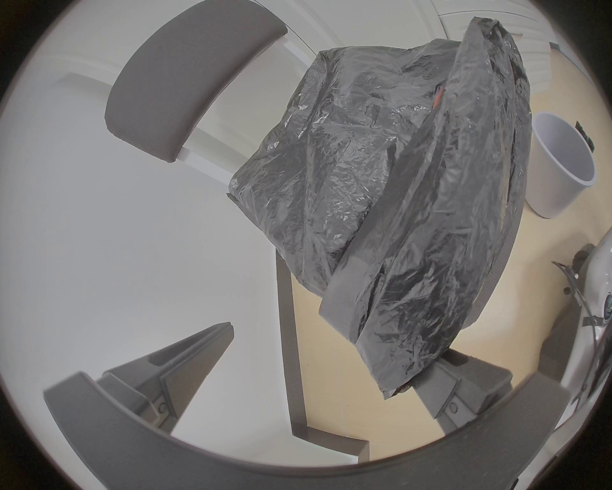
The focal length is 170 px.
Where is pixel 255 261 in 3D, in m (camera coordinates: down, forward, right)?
(0.065, 0.689, -0.215)

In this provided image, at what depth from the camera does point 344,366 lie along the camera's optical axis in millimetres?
530

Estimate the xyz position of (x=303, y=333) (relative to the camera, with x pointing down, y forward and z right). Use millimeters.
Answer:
(400, 700, -7)

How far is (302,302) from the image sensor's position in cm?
74.5

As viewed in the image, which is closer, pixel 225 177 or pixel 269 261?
pixel 225 177

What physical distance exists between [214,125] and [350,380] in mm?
996

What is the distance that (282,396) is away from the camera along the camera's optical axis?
1.717 feet

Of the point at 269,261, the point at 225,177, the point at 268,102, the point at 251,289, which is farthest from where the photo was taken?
the point at 269,261

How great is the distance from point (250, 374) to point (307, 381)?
0.907ft

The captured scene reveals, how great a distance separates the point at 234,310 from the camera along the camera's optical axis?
536mm

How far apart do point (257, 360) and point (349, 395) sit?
0.38 metres

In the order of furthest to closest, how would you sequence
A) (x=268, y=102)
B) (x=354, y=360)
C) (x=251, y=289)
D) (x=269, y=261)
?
(x=269, y=261)
(x=251, y=289)
(x=354, y=360)
(x=268, y=102)

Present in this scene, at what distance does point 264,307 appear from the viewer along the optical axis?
2.137 ft

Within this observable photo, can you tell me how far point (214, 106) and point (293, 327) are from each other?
2.964 ft

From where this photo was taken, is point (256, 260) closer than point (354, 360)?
No

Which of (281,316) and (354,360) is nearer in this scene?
(354,360)

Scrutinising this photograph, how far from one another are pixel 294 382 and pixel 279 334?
0.760ft

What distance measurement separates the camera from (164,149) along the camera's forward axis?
0.640ft

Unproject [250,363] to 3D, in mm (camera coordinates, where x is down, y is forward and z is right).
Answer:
(432, 508, -200)

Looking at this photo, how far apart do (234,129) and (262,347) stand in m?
0.79

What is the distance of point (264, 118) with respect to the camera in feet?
1.40

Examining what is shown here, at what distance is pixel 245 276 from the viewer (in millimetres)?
621

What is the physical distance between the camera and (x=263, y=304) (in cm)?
65.2
